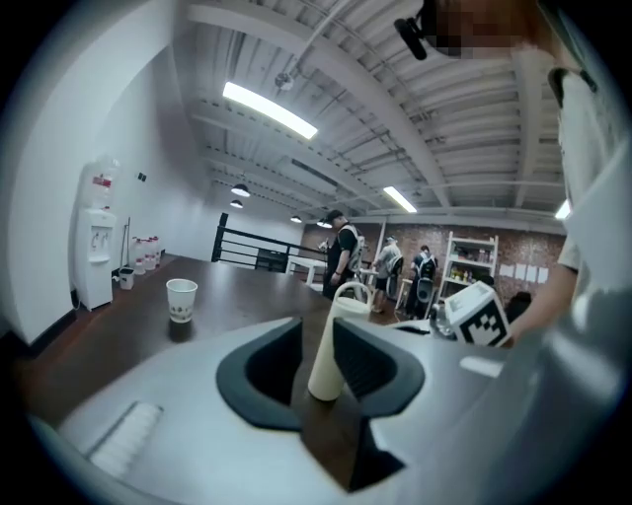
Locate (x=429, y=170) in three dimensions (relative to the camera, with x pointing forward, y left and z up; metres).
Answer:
(1.848, -1.757, 1.194)

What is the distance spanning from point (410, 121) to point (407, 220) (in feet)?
9.27

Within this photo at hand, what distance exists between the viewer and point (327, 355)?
0.626ft

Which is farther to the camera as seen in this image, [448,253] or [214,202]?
[214,202]

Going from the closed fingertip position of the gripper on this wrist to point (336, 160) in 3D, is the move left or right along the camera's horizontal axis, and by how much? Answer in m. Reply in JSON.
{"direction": "right", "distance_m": 0.404}

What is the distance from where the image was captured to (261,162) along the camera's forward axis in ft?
11.73

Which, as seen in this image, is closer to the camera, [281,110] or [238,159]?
[281,110]

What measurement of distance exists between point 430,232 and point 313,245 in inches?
158.50

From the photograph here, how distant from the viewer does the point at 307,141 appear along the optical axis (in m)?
2.46

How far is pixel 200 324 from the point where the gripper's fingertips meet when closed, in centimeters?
36.6

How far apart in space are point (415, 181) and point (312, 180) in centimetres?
234.5

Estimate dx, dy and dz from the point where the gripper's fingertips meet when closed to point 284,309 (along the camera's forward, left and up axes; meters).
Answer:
(0.410, 0.126, -0.182)

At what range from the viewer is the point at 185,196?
284.3cm

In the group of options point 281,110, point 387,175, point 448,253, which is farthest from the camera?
point 387,175

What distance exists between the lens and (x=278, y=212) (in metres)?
5.44

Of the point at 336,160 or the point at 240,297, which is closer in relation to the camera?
the point at 240,297

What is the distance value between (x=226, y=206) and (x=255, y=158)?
2.37 m

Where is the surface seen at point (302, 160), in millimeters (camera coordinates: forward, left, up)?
(2664, 275, 1687)

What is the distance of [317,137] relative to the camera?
2295mm

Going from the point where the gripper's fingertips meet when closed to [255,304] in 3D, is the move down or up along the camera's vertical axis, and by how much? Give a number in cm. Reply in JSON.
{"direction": "down", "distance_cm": 15.6}

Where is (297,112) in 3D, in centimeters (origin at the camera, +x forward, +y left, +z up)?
(179.0, 28.7, 202.2)

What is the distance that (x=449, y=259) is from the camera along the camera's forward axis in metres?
2.34

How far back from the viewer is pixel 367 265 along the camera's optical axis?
4.28 meters

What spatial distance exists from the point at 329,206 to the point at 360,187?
5.360 feet

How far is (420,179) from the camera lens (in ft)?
8.33

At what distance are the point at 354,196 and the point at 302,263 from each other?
2.87 metres

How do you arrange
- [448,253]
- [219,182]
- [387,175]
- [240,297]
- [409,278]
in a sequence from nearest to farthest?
[240,297] < [448,253] < [387,175] < [409,278] < [219,182]
